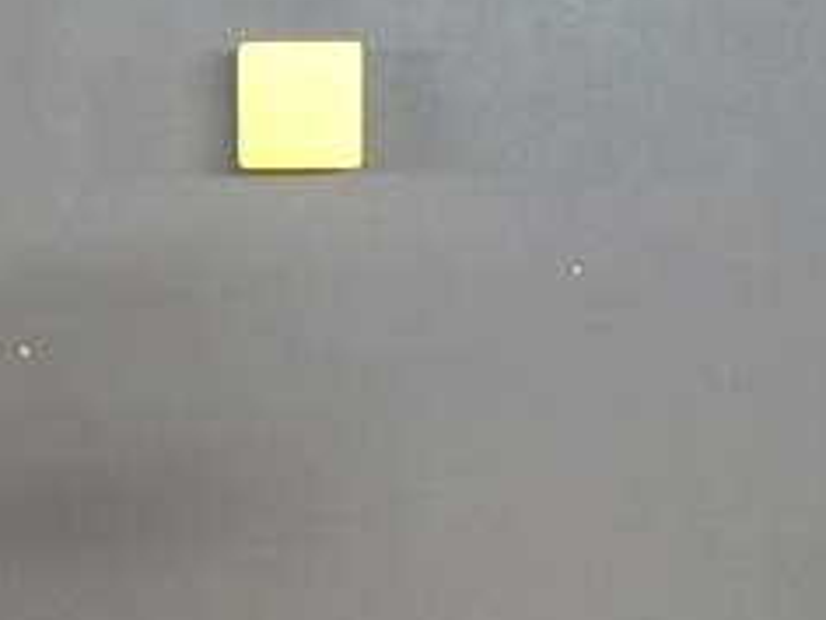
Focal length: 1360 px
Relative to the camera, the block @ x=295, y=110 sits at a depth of 54.7 centimeters.
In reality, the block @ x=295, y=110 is 5.1 centimeters wide.
